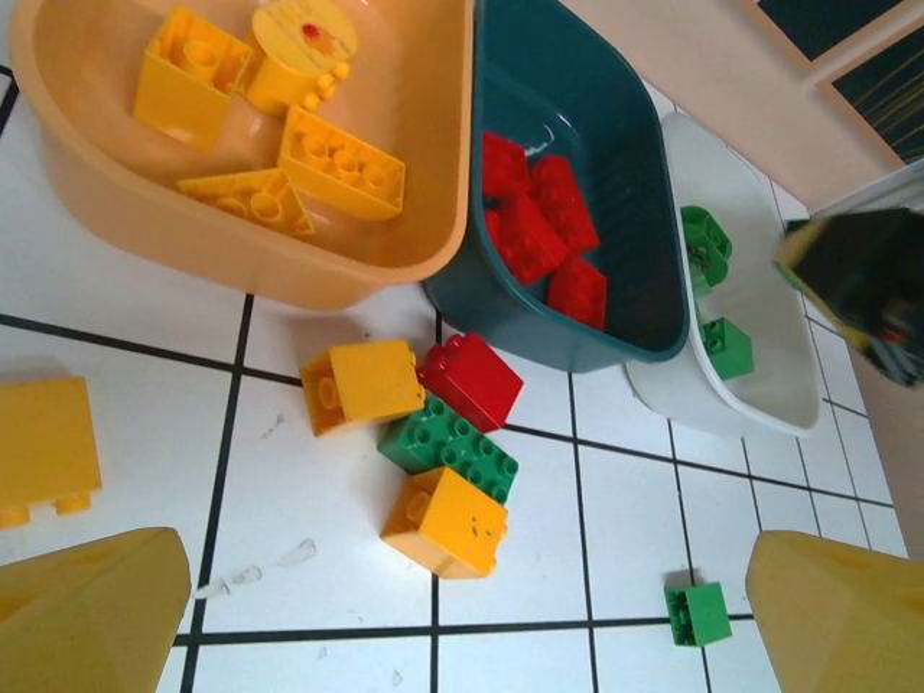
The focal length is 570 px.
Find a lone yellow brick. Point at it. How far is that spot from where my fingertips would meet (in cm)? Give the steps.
Where the fingertips would meet: at (467, 557), depth ~ 9.4 cm
Lone yellow brick: at (44, 441), depth ~ 17.6 cm
Ahead = object depth - fingertip depth = 17.6 - 9.4 = 8.2 cm
Right of the fingertips ~ -13.1 cm
Down from the fingertips ~ -0.6 cm
Distance = sqrt(ahead**2 + right**2 + down**2) = sqrt(8.2**2 + (-13.1)**2 + (-0.6)**2) = 15.5 cm
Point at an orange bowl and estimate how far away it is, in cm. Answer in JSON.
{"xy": [289, 251], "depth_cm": 19.2}
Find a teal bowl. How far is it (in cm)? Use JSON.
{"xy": [607, 130], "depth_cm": 43.0}
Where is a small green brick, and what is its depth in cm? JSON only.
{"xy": [698, 611], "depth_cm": 33.5}
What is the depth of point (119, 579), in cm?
7.6
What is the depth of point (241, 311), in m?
0.245
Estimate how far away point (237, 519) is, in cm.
21.6
